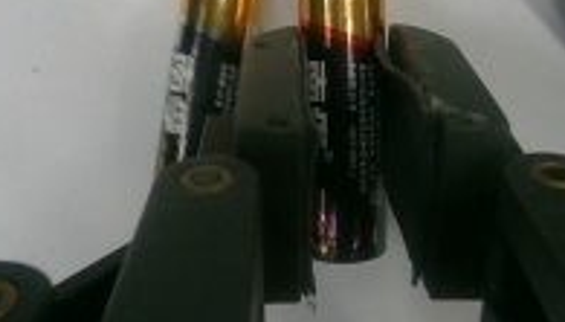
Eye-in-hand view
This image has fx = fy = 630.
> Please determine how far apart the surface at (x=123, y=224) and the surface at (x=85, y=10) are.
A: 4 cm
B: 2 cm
A: 4 cm
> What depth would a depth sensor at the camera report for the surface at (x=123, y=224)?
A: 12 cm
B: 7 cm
A: 12 cm
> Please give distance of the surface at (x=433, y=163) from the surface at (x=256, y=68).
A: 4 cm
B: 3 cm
B: 3 cm
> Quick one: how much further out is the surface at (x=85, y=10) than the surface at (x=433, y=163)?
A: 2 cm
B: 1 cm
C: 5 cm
C: 5 cm
